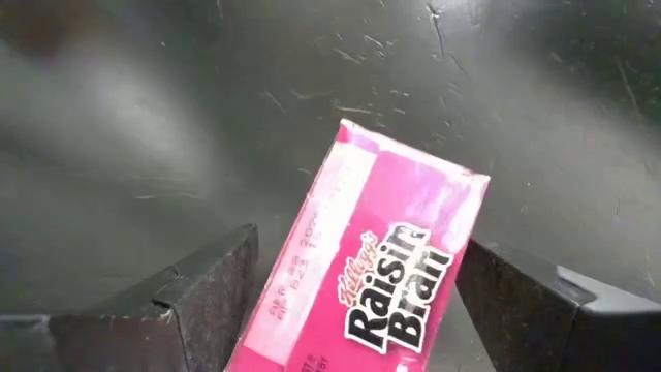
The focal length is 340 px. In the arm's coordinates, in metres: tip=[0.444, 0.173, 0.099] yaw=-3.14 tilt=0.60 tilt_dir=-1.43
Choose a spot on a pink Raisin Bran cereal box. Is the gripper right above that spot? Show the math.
Pink Raisin Bran cereal box: pixel (347, 315)
Going straight down, the gripper lands at: (364, 245)
Gap right in the image ≈ -0.004 m
Gap up in the image ≈ -0.018 m
Image right, in the arm's axes = (cos(yaw), sin(yaw)) = (cos(-3.14), sin(-3.14)) = (-1.000, -0.002)
Image up, in the arm's axes = (-sin(yaw), cos(yaw)) = (0.002, -1.000)
Move = gap right * image right + gap up * image up = -0.004 * (-1.000, -0.002) + (-0.018) * (0.002, -1.000) = (0.004, 0.018) m
New position = tip + move = (0.444, 0.173) + (0.004, 0.018) = (0.448, 0.191) m
Distance to move = sqrt(0.004^2 + 0.018^2) = 0.018 m
Lined up (within 0.02 m)? 0.018 < 0.02, so yes
